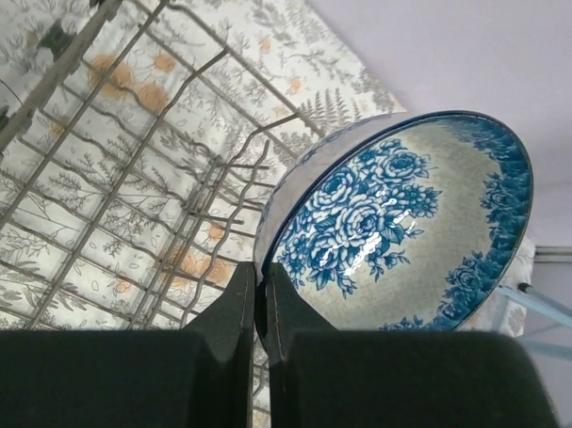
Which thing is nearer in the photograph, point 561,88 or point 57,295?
point 57,295

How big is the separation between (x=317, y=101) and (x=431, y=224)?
0.352 meters

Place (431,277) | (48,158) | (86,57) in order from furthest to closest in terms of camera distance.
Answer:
1. (86,57)
2. (48,158)
3. (431,277)

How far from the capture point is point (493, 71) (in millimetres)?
521

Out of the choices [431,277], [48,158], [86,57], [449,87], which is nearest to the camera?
[431,277]

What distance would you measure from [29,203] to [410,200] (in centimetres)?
28.5

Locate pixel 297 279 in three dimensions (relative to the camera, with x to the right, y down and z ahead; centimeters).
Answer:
(0.5, 3.0, 18.4)

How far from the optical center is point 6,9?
0.309m

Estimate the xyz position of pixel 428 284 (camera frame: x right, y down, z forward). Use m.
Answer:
(0.067, 0.034, 0.195)

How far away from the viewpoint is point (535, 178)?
2.271ft

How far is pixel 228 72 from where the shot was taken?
43.3 cm

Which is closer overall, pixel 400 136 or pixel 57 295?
pixel 400 136

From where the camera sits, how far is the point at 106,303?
339mm

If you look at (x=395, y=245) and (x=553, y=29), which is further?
(x=553, y=29)

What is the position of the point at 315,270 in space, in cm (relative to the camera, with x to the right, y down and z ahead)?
(1.3, 2.6, 18.9)

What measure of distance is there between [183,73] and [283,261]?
0.294 m

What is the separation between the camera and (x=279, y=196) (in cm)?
13.5

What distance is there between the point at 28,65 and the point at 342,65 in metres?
0.373

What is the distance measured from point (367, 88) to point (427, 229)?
42.3 centimetres

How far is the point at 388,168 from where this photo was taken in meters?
0.179

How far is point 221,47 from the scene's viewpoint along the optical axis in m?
0.430

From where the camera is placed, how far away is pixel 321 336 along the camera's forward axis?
1.35 inches

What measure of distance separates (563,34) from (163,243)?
0.476 m
